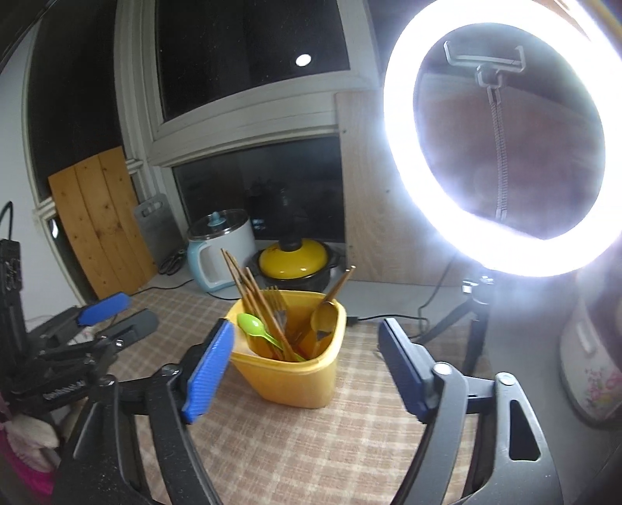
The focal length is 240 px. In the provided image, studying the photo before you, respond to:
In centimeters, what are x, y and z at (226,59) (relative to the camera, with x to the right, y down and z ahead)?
(-20.8, -51.2, 43.0)

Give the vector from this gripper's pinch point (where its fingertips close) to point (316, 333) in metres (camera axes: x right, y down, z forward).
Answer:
(0.011, 0.062, 0.177)

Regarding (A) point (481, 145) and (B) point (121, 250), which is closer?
(A) point (481, 145)

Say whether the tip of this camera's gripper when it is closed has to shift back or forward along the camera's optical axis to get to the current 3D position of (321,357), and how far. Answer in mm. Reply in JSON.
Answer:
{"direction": "forward", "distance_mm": 93}

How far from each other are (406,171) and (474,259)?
11.7 centimetres

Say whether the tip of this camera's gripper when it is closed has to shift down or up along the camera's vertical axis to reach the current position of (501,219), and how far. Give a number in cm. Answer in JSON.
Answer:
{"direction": "up", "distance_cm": 7.2}

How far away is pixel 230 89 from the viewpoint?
47.5 centimetres

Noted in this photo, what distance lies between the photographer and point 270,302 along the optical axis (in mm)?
324

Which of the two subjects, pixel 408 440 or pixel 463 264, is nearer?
pixel 408 440

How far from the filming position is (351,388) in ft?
1.048

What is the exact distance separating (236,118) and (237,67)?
148 mm

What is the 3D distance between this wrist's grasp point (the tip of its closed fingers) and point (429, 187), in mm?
183

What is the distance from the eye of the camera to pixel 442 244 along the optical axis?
17.40 inches

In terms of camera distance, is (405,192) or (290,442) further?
(405,192)

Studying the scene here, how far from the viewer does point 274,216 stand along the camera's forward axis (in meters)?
0.687

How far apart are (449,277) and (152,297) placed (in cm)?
77.5

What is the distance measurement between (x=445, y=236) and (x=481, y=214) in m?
0.050

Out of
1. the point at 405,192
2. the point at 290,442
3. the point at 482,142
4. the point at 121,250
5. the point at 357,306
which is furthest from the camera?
the point at 121,250

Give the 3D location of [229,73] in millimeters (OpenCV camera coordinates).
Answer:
(-197, -471, 452)

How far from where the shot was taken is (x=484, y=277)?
0.669 ft

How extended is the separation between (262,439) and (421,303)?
1.274 feet

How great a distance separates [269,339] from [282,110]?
0.459m

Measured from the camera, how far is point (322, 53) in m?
0.376

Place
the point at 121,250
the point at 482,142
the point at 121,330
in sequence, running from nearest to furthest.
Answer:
1. the point at 121,330
2. the point at 482,142
3. the point at 121,250

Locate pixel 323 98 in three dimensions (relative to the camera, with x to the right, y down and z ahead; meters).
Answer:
(0.035, -0.332, 0.416)

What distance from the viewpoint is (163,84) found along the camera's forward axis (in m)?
0.507

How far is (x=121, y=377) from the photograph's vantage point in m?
0.343
